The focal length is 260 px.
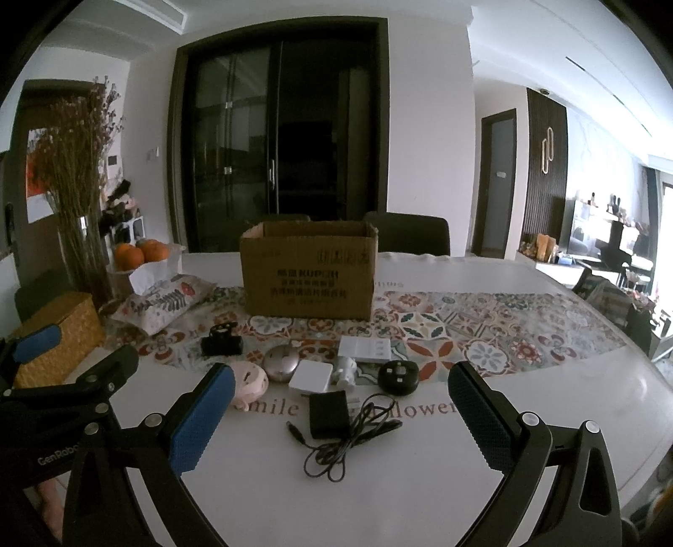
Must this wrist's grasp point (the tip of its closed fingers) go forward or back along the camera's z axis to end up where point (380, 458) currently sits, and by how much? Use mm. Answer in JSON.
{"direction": "forward", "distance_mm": 92}

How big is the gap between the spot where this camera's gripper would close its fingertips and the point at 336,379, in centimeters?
19.7

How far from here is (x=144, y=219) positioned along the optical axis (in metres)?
1.58

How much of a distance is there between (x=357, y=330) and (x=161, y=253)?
1.745 ft

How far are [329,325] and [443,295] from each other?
286mm

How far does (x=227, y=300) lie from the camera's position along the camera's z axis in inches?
20.85

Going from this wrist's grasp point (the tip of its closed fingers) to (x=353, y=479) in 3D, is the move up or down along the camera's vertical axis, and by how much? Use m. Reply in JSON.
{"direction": "down", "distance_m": 0.144}

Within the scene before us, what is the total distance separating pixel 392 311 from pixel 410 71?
1.62m

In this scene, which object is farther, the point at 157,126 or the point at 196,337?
the point at 157,126

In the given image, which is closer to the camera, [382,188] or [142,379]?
[142,379]

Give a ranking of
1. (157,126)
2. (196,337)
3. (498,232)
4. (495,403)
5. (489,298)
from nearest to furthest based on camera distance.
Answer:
(495,403)
(196,337)
(489,298)
(157,126)
(498,232)

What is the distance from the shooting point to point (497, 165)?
9.207 ft

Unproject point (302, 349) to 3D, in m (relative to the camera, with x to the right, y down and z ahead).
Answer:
(-0.058, 0.091, 0.386)

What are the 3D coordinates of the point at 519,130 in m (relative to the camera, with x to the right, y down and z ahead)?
(2.043, -1.816, 2.006)

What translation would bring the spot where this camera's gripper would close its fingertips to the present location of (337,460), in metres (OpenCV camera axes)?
(-0.004, 0.132, 0.087)

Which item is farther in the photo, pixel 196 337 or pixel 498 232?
pixel 498 232

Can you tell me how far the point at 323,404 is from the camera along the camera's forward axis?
25.6 centimetres

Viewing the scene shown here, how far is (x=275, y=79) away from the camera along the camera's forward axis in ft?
4.25

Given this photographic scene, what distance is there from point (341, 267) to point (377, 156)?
1.35 metres

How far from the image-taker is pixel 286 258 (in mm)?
416

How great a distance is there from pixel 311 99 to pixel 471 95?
1101 mm

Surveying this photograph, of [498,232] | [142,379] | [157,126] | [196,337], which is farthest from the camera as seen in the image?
[498,232]

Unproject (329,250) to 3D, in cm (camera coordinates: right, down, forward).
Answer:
(-1.7, -6.3, 40.6)

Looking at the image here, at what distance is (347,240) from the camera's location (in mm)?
399

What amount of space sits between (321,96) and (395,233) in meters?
1.23

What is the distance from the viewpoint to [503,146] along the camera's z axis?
2.57 m

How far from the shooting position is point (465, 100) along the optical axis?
1236 mm
